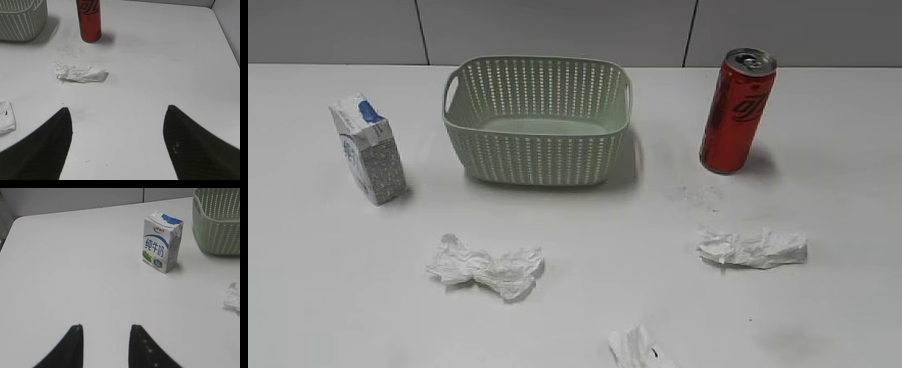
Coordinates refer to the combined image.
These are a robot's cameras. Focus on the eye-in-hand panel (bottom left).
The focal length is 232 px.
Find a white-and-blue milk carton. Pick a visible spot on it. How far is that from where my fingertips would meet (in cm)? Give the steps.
Where the fingertips would meet: at (105, 344), depth ≈ 12.0 cm
White-and-blue milk carton: at (162, 242), depth ≈ 42.4 cm
Ahead = object depth - fingertip depth = 42.4 - 12.0 = 30.4 cm
Right of the fingertips ≈ 10.8 cm
Down from the fingertips ≈ -10.2 cm
Distance = sqrt(ahead^2 + right^2 + down^2) = sqrt(30.4^2 + 10.8^2 + (-10.2)^2) = 33.8 cm
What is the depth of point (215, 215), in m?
0.565
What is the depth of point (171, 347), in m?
0.361
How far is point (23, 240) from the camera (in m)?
0.592
